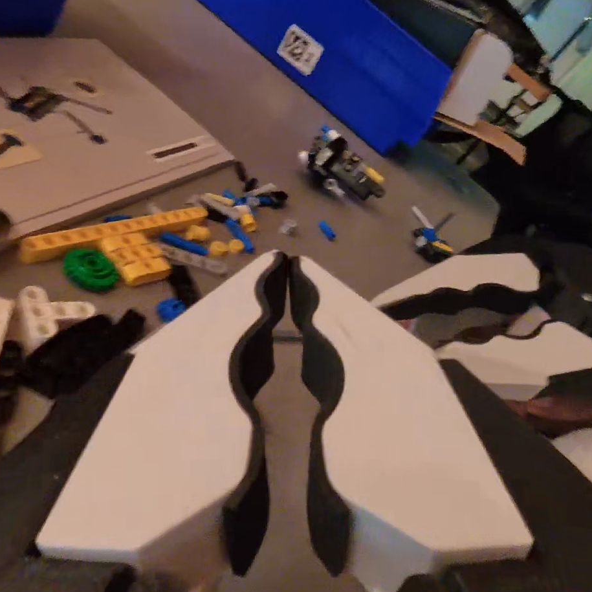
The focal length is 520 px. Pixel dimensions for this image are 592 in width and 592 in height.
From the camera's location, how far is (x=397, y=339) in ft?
0.329

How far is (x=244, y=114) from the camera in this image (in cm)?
42.4

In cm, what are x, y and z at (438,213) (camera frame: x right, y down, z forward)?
(14.4, -8.3, 52.4)

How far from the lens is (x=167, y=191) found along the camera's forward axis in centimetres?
29.5

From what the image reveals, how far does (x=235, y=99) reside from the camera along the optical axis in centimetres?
43.2

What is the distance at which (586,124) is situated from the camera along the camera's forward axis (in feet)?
7.673

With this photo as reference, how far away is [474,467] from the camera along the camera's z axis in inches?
2.93

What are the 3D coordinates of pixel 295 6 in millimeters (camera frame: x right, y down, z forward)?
(0, -282, 517)

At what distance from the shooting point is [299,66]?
543 mm

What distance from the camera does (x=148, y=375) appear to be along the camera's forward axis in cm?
9.1

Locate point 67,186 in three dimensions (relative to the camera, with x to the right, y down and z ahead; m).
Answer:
(-0.106, -0.051, 0.245)

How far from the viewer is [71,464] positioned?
74mm
